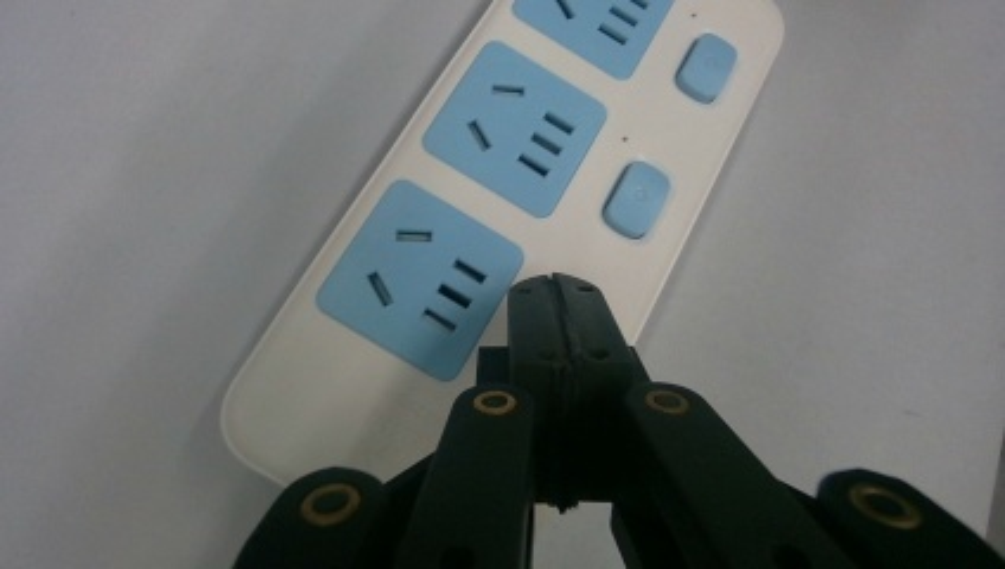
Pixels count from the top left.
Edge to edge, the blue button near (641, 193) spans twelve millimetres.
